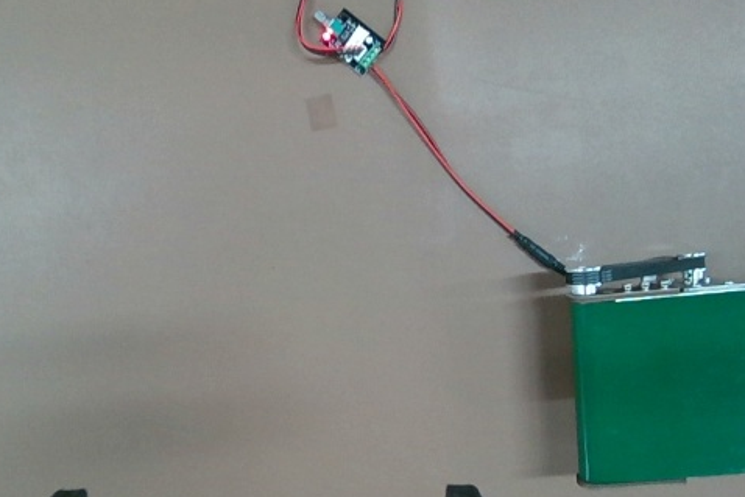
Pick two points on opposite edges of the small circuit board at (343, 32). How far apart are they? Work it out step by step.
Physical size ≈ 6.4 cm
Edge pixels: (319, 12), (375, 60)
Apparent size = sqrt((375 - 319)^2 + (60 - 12)^2) = 74 px
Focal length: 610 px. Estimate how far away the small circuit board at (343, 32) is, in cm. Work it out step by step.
Depth = focal length * physical size / apparent size = 610 * 6.4 / 74 = 52.8 cm
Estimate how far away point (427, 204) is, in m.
0.536
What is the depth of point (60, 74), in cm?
54.1
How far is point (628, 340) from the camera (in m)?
0.471
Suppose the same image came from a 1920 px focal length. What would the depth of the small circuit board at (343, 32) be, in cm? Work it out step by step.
Depth = focal length * physical size / apparent size = 1920 * 6.4 / 74 = 166.1 cm
